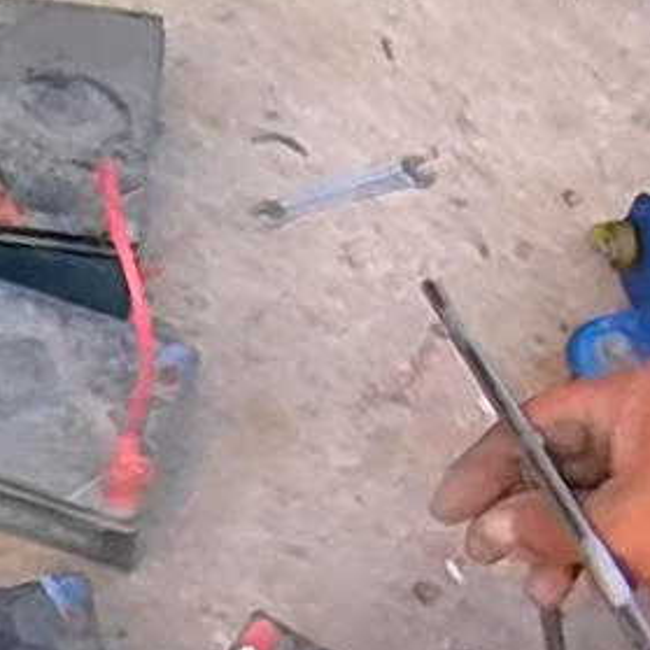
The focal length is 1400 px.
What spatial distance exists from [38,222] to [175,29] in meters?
0.242

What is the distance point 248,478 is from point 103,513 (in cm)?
12.7

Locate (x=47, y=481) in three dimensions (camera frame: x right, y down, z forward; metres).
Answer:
(-0.131, 0.074, 0.664)

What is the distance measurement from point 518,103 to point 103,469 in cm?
41.4

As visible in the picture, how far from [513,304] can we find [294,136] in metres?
0.174

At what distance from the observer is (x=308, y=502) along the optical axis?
77.8 centimetres

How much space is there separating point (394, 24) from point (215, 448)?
13.10 inches

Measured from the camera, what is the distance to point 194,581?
0.746 meters

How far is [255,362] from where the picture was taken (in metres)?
0.817

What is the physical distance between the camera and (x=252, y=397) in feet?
2.644

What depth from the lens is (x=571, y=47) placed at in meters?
0.955

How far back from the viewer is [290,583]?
0.748m

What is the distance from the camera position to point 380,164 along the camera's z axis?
88.9 cm

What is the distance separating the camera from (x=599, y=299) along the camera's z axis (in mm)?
851

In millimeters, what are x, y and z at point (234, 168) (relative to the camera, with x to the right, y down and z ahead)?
(-56, -97, 868)

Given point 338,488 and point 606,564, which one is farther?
point 338,488

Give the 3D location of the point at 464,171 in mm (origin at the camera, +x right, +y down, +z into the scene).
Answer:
(89, -99, 901)

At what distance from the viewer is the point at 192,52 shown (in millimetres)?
906

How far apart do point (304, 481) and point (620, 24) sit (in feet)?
1.346
